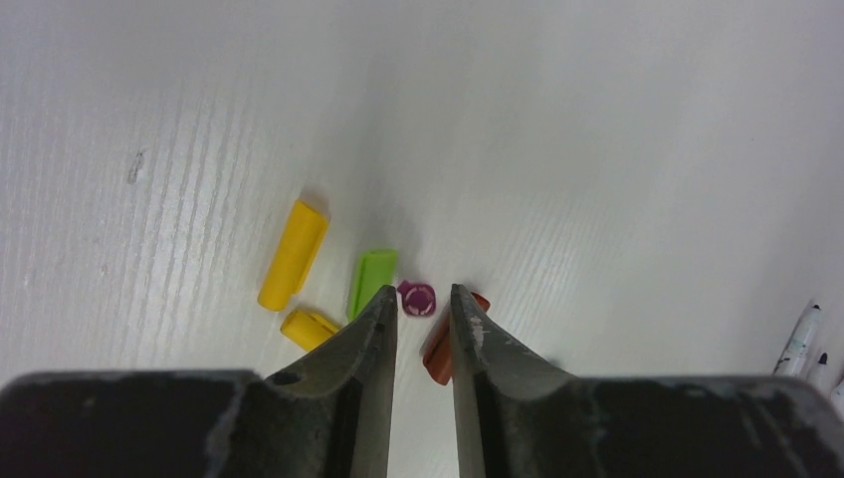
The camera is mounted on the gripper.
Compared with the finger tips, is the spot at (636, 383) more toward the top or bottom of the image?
Bottom.
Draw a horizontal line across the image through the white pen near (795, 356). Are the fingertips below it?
No.
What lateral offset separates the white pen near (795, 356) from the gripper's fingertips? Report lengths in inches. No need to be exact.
Right by 9in.
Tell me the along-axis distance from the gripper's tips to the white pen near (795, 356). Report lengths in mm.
25mm.
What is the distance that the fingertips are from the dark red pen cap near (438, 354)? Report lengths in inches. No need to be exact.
2in.
